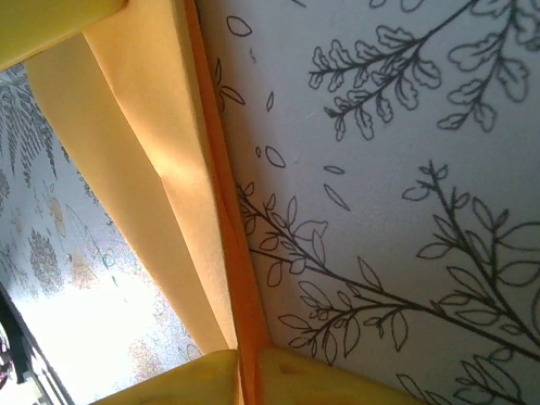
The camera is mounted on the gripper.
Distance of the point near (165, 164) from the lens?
approx. 9.4 centimetres
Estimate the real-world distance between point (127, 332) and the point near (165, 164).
approx. 8.7 centimetres
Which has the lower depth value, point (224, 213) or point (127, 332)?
point (224, 213)
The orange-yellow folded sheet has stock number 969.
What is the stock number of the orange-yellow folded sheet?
The stock number of the orange-yellow folded sheet is 969.
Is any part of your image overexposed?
Yes, the lower left area is washed out by a bright glare.
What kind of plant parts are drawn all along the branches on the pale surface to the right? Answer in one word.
Leaves
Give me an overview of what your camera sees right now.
A folded orange-yellow sheet, which looks like paper, runs down the left half of the view to yellow gripper fingers at the bottom edge. Behind it is a pale surface printed with dark outlines of leafy branches. Another yellow piece is partly visible in the top left corner, and there is a bright patch of light at the lower left.
